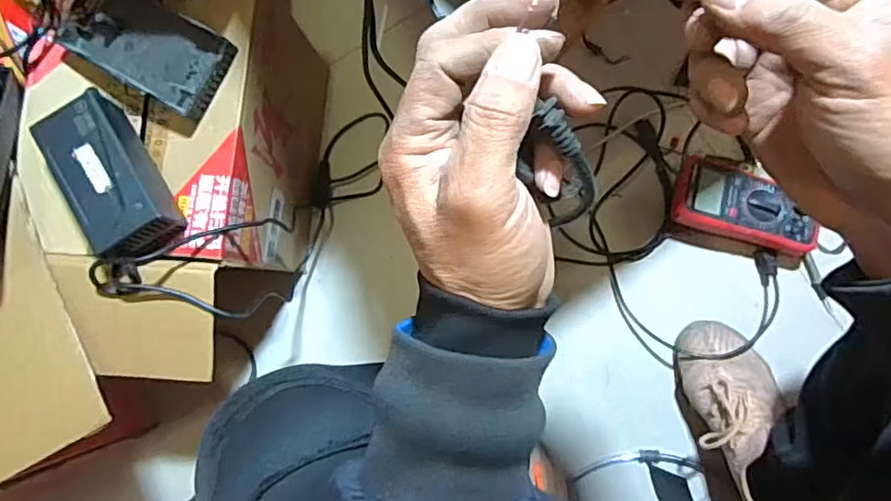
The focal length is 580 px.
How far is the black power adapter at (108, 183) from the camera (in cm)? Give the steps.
Endpoints: (68, 102), (149, 256)
Actual size ≈ 17.0 cm
Apparent size = √((149 − 68)² + (256 − 102)²) = 174 px
Distance = focal length × actual size ÷ apparent size = 580 × 17.0 ÷ 174 = 56.7 cm
